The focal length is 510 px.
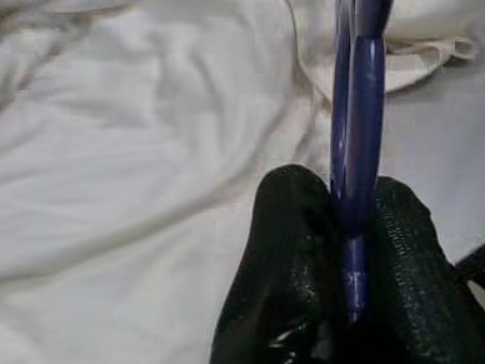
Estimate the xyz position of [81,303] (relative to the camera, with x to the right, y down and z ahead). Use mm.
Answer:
(-57, 43, 190)

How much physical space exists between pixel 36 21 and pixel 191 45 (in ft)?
0.454

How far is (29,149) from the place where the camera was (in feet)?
0.906

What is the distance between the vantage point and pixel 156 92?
296mm

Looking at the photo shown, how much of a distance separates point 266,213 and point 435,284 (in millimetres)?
26

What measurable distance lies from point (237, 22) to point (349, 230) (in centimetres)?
24.0

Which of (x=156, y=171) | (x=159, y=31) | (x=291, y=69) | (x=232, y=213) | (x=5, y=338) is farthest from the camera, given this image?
(x=159, y=31)

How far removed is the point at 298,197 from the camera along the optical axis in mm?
75

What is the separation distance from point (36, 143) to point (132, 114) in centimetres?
5.1

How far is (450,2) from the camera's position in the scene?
0.980 ft

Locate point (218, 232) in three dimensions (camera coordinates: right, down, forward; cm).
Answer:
(-1.0, 2.1, 21.0)

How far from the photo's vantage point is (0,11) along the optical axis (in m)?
0.361

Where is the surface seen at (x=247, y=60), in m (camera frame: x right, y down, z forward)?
(0.003, -0.067, 0.275)

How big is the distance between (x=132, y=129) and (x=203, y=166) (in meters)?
0.061

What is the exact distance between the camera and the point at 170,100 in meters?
0.285

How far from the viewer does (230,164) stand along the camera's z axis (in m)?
0.236

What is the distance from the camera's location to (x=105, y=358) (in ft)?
0.565

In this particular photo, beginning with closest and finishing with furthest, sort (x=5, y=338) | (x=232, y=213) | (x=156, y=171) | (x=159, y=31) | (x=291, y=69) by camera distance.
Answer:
(x=5, y=338) → (x=232, y=213) → (x=156, y=171) → (x=291, y=69) → (x=159, y=31)

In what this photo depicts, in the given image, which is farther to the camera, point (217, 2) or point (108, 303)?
point (217, 2)

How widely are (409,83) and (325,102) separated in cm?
5.9

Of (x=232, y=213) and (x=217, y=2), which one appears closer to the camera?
(x=232, y=213)

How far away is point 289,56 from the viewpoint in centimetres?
28.0

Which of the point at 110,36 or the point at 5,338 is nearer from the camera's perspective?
the point at 5,338
